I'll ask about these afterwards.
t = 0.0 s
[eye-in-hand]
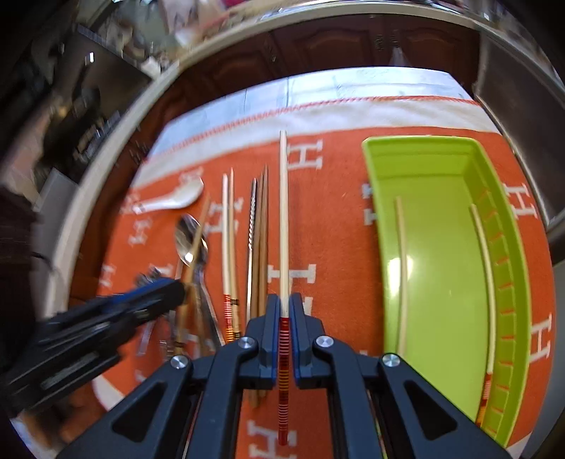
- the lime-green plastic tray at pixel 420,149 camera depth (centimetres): 14.9
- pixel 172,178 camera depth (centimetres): 31.5
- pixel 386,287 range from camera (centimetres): 11.2
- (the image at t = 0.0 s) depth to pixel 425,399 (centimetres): 4.4
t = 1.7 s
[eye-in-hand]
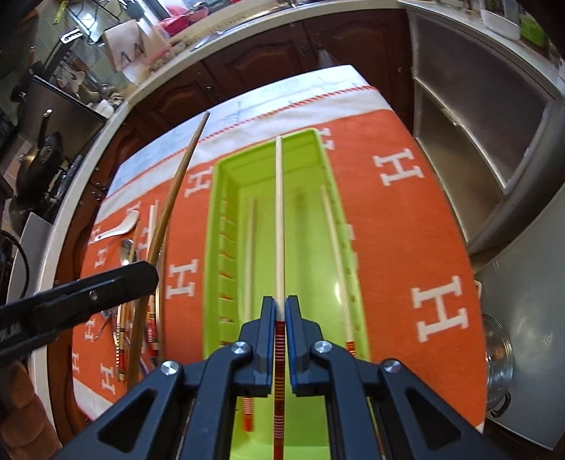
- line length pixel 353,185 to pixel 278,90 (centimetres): 29.4
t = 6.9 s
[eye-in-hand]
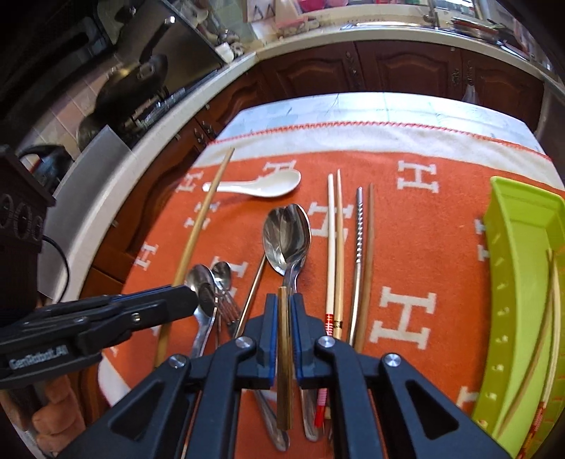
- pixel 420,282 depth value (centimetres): 14.6
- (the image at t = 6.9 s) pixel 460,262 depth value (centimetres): 13.7
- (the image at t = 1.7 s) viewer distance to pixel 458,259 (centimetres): 15.2
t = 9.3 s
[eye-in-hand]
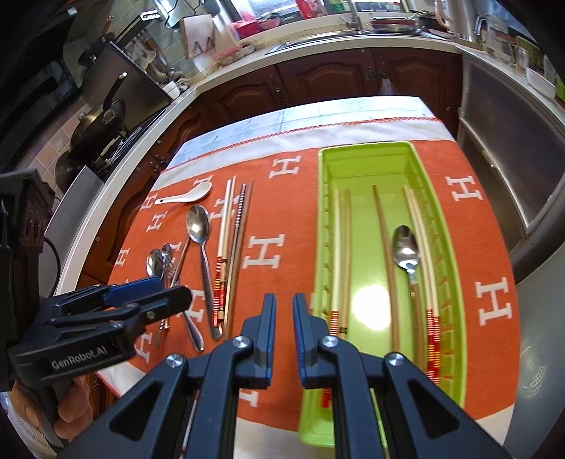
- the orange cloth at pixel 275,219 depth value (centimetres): 27.5
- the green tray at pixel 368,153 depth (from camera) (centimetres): 23.7
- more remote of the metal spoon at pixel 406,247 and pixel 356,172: pixel 356,172
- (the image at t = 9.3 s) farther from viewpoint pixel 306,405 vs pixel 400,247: pixel 400,247
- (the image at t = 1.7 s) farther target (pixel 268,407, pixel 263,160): pixel 263,160
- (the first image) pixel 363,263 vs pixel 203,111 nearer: pixel 363,263
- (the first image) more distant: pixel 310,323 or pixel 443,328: pixel 443,328
